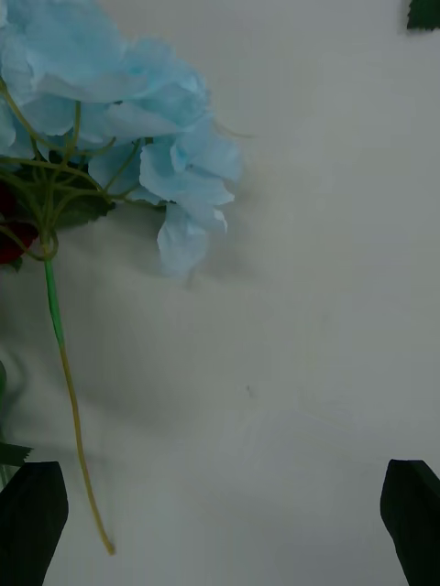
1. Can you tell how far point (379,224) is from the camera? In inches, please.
7.7 in
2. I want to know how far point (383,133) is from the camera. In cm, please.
18.8 cm
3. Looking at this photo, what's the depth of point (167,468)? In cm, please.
22.4 cm
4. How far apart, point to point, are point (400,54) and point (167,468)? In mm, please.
266 mm
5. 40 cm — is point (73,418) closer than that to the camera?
yes
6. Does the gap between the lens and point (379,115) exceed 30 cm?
no
